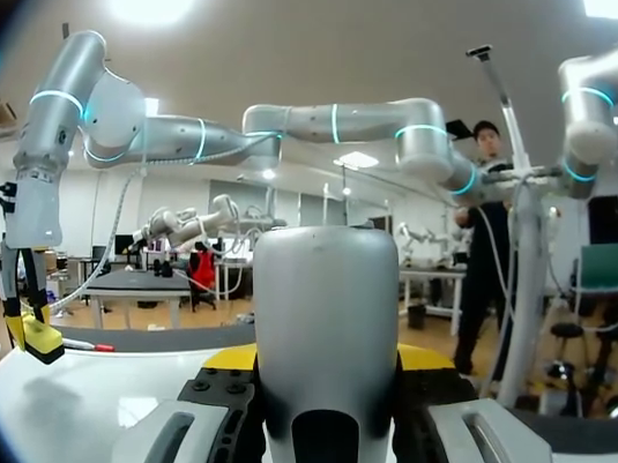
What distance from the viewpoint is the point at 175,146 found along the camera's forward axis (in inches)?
15.37

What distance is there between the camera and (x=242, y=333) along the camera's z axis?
524mm

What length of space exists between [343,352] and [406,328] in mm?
3128

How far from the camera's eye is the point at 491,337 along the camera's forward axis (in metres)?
1.795

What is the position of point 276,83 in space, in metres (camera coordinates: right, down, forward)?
(-0.369, -1.541, 2.209)

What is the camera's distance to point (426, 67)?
1733 millimetres

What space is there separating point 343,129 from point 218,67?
2.144m

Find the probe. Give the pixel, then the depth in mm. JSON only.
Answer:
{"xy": [327, 338], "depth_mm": 67}

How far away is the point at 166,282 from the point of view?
135.4 centimetres

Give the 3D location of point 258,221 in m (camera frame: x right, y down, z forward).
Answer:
(-0.380, -0.079, 1.802)

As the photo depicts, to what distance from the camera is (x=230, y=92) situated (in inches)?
90.71

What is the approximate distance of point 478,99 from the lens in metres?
1.959

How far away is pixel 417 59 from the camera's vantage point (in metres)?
1.657

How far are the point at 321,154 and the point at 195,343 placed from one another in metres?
3.907

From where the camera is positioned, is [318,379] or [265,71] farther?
[265,71]

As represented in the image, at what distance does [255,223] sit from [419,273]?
2033 mm

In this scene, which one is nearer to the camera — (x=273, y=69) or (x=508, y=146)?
(x=273, y=69)
